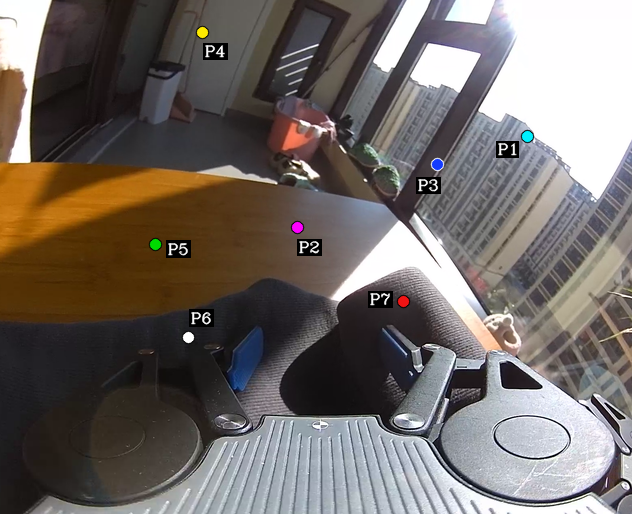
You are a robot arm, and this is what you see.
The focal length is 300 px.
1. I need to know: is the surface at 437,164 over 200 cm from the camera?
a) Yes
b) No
b)
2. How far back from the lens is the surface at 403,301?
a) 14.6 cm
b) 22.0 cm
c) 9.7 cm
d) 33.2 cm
a)
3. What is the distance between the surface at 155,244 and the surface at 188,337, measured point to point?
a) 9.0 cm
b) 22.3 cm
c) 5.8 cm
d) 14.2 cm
a)
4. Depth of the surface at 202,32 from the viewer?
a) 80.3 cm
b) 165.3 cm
b)
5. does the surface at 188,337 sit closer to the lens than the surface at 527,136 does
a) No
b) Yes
b)
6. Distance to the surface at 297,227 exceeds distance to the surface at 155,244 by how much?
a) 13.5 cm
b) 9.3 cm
b)
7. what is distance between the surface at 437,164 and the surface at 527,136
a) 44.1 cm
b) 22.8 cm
a)
